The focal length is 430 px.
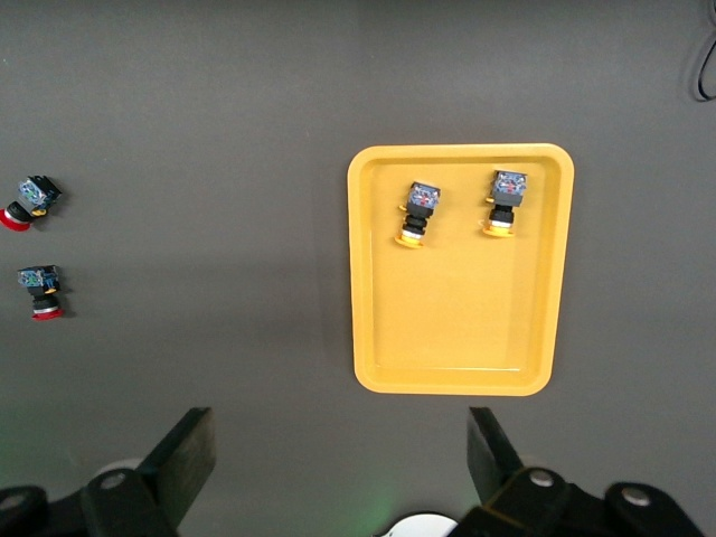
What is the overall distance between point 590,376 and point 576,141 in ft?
1.062

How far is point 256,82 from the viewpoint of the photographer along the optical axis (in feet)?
1.736

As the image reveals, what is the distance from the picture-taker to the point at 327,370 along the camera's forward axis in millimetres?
641

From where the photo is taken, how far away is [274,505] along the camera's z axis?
0.729 meters

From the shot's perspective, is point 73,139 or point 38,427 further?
point 38,427

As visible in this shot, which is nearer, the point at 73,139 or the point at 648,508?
the point at 648,508

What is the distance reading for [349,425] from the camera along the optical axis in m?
0.666

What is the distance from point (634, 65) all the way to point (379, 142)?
0.990 ft

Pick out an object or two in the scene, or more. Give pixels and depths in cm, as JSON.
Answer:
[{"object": "tray", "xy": [459, 324], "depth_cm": 60.0}]

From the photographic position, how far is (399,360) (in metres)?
0.624

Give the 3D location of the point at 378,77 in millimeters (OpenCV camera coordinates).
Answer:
(21, -230, 515)

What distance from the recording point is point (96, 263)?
622 millimetres

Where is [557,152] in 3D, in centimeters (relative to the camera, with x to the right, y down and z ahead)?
(22.6, -13.5, 49.5)

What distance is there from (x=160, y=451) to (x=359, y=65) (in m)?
0.495

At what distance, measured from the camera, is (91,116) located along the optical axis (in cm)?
56.0

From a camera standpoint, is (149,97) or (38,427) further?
(38,427)

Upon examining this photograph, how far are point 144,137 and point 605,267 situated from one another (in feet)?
2.048

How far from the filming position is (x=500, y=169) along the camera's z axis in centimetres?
53.2
